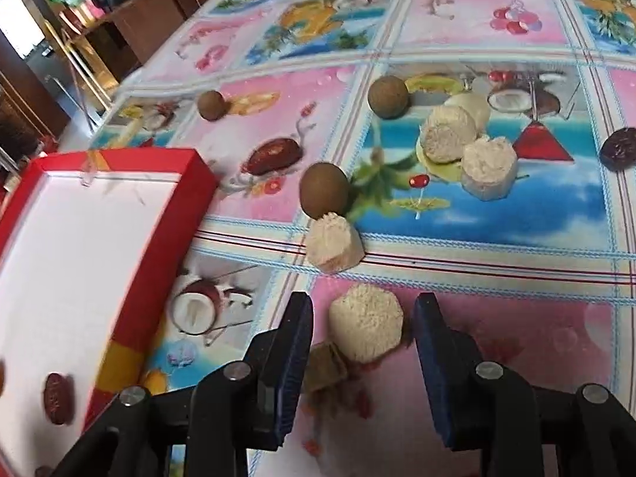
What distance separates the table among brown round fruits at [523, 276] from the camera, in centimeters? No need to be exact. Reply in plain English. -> From the viewpoint of this photo, the table among brown round fruits at [523, 276] is 13 centimeters away.
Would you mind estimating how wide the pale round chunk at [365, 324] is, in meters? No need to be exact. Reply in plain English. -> A grasp on the pale round chunk at [365, 324] requires a jaw opening of about 0.03 meters.
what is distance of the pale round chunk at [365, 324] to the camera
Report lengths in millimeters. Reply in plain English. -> The pale round chunk at [365, 324] has a depth from the camera of 118 millimeters.
